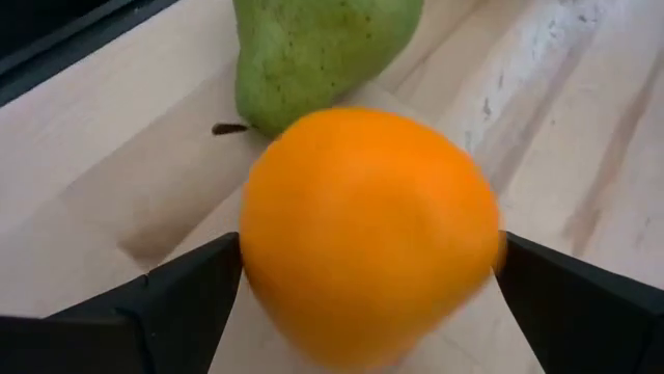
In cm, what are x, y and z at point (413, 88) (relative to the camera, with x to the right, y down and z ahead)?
(4.1, -5.2, 17.4)

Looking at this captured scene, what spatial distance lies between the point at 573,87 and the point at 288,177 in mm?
195

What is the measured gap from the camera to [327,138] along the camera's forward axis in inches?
3.36

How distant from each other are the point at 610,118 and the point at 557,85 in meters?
0.04

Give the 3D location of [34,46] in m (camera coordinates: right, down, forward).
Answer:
(-0.128, -0.061, 0.144)

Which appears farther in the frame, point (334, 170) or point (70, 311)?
point (334, 170)

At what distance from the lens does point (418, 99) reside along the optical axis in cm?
17.2

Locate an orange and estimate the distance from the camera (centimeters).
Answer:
(368, 234), 7.7 centimeters

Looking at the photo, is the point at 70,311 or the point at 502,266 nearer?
the point at 70,311

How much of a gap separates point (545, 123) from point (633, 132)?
0.06 metres

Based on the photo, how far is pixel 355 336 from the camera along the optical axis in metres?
0.08

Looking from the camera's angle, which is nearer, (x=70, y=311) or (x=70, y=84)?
(x=70, y=311)

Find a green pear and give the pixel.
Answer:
(322,52)

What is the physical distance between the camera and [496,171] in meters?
0.17

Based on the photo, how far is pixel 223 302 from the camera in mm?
92

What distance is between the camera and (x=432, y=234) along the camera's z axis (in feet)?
0.26

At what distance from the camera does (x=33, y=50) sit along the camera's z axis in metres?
0.14

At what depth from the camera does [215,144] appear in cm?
14.3

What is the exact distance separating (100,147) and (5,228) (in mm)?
41
